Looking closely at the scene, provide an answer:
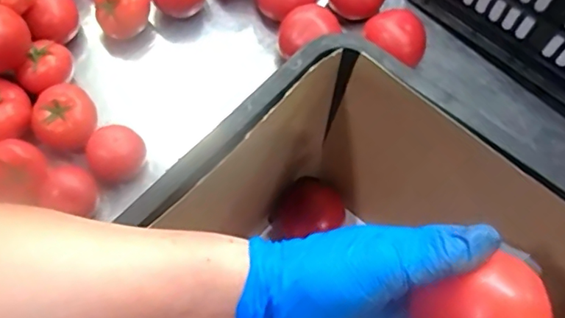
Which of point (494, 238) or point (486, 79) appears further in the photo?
point (486, 79)

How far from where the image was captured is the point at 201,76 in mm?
737

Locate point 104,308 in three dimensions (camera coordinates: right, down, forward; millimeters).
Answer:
(-91, 76, 267)

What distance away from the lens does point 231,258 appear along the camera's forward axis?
0.28m

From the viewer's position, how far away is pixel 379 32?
688 millimetres

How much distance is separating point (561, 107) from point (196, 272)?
1.982 feet

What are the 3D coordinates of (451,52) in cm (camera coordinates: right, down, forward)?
(22.0, -14.0, 74.0)

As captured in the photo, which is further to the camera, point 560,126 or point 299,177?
point 560,126

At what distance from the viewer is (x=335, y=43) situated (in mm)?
415

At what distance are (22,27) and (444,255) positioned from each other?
54.2 centimetres

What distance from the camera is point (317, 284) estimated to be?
0.28 meters

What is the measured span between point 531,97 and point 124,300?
2.058ft

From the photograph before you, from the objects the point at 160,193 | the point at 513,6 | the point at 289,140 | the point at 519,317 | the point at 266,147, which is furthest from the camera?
the point at 513,6

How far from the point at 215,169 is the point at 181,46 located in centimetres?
41.1

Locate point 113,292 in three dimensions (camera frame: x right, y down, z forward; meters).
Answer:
(-0.086, 0.068, 0.267)

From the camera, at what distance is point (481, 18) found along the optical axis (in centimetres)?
71.1

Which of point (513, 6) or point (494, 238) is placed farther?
point (513, 6)

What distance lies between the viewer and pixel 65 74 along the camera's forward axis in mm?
640

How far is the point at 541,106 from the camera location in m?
0.73

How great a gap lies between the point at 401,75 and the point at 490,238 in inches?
6.58

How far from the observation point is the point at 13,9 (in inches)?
23.35

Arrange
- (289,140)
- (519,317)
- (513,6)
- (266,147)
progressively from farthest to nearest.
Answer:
1. (513,6)
2. (289,140)
3. (266,147)
4. (519,317)

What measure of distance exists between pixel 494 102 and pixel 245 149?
1.489 feet
